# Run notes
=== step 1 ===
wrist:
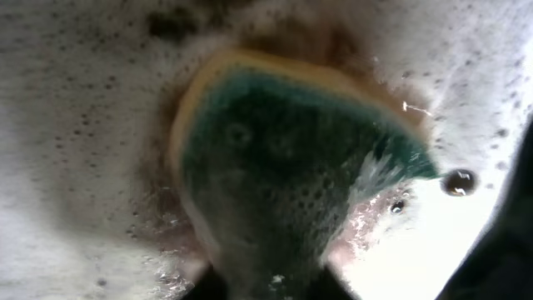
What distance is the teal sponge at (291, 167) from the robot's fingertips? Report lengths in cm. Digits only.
4.5
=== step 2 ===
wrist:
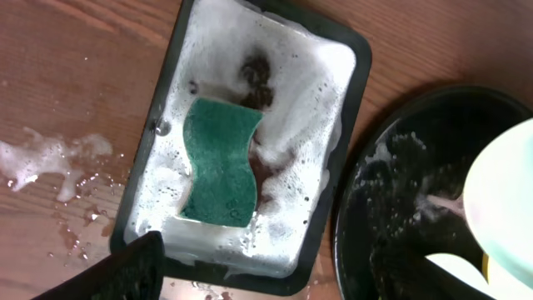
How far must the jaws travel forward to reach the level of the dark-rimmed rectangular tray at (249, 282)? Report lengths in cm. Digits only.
11.0
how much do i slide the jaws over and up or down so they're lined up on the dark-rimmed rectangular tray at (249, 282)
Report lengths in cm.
left: 1.8; down: 16.1
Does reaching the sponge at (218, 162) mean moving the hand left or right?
left
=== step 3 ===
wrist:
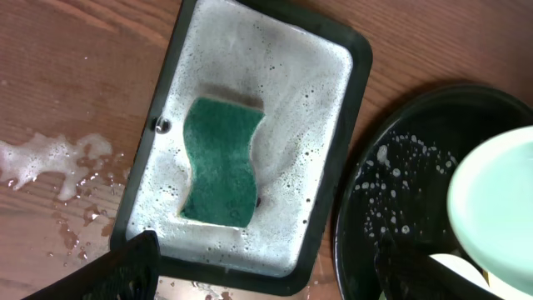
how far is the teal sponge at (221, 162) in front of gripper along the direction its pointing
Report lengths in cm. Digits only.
15.0
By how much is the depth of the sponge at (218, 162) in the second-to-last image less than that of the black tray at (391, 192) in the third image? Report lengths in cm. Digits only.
7.0
